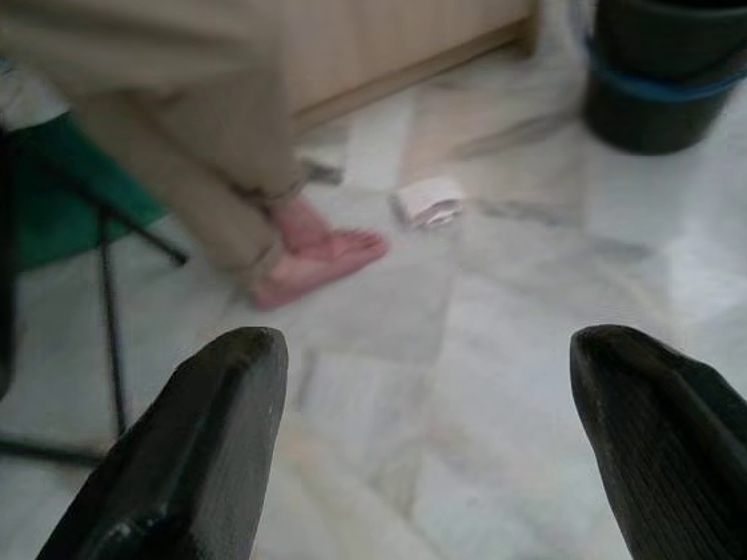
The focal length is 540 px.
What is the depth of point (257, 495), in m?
0.09
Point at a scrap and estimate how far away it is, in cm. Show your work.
Pixel: (429, 204)
Edge pixels: (396, 214), (463, 192)
Apparent size = √((463 - 396)² + (214 - 192)²) = 71 px
True size ≈ 12.1 cm
Distance from the camera = focal length · true size / apparent size = 540 · 12.1 / 71 = 92.0 cm
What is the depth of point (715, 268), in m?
0.82
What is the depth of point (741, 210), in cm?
85.4
